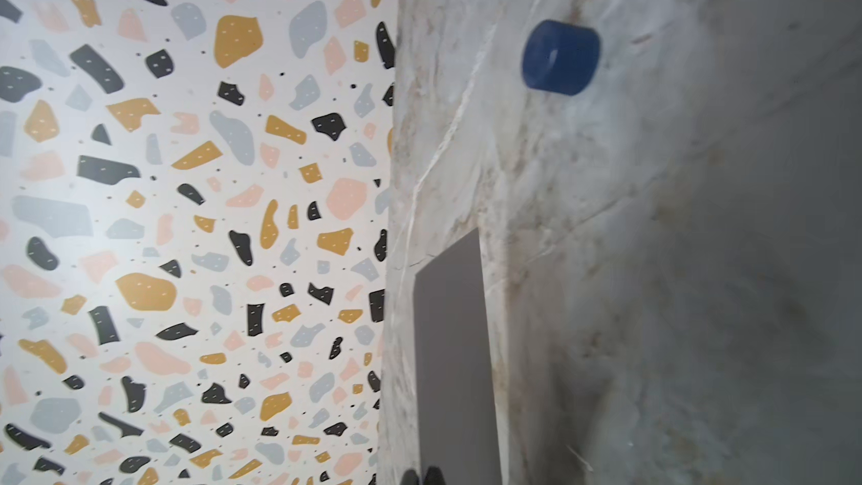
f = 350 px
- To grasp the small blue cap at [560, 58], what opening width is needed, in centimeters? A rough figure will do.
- 3 cm
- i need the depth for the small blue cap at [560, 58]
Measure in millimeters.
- It's roughly 149 mm from the lens.
